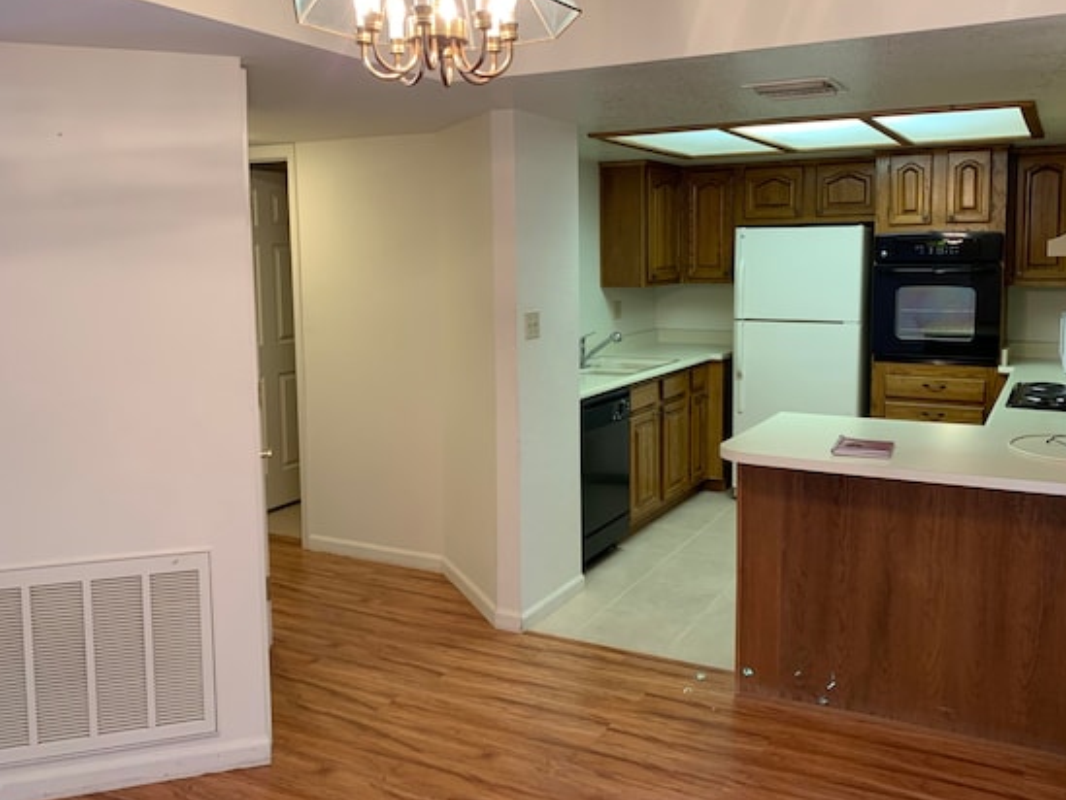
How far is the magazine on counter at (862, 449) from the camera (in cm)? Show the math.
Endpoints: (832, 446), (894, 449)
True span ≈ 20.5 cm
Apparent span = √((894 − 832)² + (449 − 446)²) = 62 px
Focal length ≈ 920 px
Depth = focal length × true span / apparent span = 920 × 20.5 / 62 = 304.2 cm
